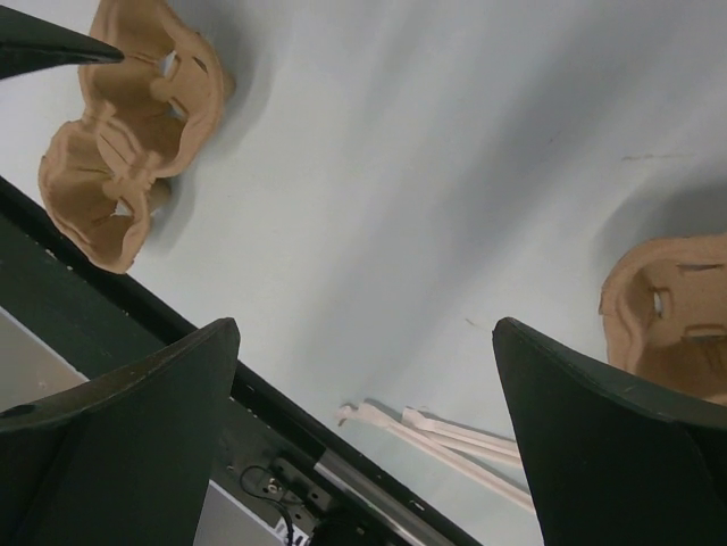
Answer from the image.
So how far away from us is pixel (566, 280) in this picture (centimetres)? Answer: Its depth is about 27.8 centimetres.
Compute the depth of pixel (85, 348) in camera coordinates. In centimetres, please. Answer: The depth is 47.7 centimetres.
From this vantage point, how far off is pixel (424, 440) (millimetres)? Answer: About 356 millimetres.
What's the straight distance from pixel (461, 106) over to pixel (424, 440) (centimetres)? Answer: That's roughly 25.3 centimetres.
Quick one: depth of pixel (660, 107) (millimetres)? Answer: Its depth is about 230 millimetres.
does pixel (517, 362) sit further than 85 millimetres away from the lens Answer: Yep.
